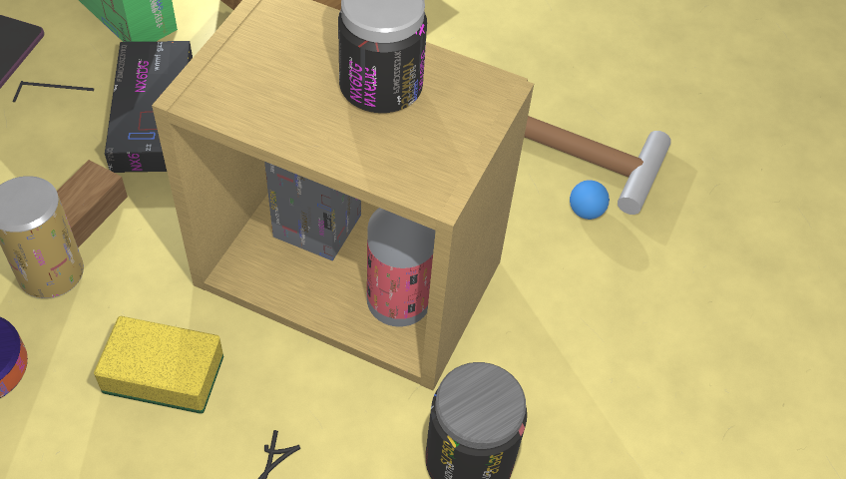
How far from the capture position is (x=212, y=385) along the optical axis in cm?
101.6

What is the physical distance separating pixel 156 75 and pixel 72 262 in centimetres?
26.8

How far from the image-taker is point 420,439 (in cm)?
99.7

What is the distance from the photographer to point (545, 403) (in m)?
1.025

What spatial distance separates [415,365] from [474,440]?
173mm

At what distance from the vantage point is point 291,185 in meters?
1.019

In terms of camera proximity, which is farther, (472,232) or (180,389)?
(180,389)

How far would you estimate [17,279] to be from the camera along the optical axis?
1054 mm

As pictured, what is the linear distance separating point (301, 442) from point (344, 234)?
0.226 m

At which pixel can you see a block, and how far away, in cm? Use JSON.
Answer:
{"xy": [91, 199], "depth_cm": 110.0}

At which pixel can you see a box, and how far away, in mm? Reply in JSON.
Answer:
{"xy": [135, 101], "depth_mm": 1184}

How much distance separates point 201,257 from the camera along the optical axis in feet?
3.416

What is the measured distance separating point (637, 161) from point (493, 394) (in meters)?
0.406

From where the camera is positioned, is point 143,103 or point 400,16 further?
point 143,103

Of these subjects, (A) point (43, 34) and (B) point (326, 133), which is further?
(A) point (43, 34)

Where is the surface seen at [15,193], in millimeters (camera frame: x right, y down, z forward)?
(-383, -44, 991)

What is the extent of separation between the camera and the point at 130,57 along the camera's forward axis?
4.016 feet

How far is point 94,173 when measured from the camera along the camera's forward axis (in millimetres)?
1121

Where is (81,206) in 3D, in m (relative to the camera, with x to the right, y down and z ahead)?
(-0.354, -0.035, 1.094)
